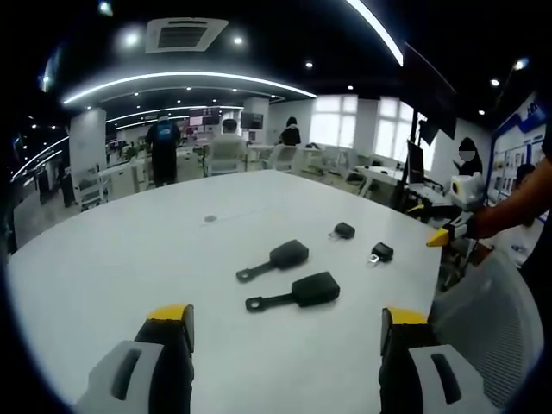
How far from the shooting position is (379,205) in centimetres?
76.6

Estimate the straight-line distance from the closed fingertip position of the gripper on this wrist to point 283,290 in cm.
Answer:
20.8

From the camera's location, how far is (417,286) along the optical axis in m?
0.311

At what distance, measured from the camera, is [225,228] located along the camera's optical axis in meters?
0.493

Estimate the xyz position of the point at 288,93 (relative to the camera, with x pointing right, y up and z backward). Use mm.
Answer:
(136, 3985, -4695)

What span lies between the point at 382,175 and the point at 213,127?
2.895m

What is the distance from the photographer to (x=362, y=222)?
59.3 centimetres

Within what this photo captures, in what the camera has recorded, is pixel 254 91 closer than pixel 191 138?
No

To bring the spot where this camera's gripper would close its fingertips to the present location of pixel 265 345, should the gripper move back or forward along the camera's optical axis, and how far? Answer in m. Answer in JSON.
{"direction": "forward", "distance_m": 0.096}

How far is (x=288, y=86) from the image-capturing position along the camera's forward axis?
401.0 centimetres

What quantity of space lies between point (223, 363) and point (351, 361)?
173mm

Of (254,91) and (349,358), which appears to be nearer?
(349,358)

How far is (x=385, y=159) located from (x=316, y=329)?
13.560 feet

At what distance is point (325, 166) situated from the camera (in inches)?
152.60

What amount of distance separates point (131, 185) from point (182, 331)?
3206 mm

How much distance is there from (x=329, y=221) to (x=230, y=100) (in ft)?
21.909

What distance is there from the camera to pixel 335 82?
3414 mm

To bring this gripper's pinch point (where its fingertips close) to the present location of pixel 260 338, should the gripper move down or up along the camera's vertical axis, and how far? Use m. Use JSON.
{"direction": "down", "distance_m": 0.110}

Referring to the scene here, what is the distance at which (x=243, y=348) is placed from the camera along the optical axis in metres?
0.204

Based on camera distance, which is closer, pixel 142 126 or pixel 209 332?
pixel 209 332

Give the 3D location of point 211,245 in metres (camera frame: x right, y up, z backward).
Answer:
(-0.176, -0.059, -0.417)

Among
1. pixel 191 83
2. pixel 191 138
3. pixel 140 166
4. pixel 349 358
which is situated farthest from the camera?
pixel 191 83

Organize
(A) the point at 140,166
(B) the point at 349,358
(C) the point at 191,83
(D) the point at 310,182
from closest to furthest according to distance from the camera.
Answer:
(B) the point at 349,358 → (D) the point at 310,182 → (A) the point at 140,166 → (C) the point at 191,83

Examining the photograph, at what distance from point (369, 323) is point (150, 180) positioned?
3.188 metres

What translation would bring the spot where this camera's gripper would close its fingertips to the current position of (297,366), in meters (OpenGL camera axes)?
(0.015, -0.132, -0.069)

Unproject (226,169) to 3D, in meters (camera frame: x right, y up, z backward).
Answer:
(-0.804, 0.719, -2.382)

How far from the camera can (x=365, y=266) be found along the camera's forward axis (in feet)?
1.248
